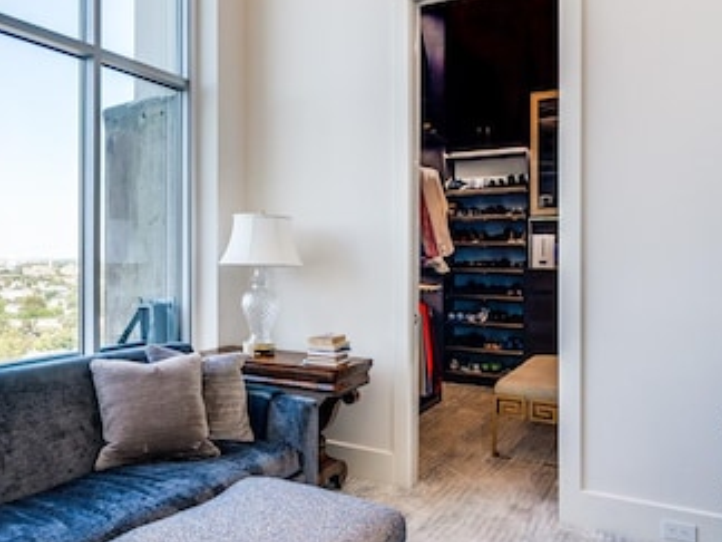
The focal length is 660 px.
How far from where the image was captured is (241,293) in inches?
153

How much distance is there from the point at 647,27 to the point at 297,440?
2296mm

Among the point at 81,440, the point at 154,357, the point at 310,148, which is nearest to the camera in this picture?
the point at 81,440

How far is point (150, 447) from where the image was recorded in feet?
8.10

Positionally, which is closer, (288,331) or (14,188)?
(14,188)

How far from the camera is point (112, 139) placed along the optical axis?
315cm

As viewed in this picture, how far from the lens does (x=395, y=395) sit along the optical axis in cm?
359

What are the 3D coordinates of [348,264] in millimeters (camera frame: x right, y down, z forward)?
(-92, -38, 3662)

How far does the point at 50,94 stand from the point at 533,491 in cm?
306

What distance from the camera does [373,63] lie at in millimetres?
3590

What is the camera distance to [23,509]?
196 cm

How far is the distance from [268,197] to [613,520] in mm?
2310

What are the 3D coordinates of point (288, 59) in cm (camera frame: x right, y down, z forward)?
(-44, -123, 379)

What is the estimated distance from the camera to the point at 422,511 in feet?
10.7

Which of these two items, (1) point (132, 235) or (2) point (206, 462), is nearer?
(2) point (206, 462)

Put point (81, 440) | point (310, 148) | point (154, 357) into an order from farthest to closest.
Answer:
1. point (310, 148)
2. point (154, 357)
3. point (81, 440)

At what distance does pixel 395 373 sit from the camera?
359 cm

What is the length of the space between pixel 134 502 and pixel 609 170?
240cm

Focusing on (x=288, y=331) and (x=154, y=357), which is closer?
(x=154, y=357)

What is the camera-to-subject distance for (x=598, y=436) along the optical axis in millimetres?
3198

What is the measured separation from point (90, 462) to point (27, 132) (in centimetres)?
145

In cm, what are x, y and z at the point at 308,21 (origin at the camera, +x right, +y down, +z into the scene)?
(-32, -142, 374)

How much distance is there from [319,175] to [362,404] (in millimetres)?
1281
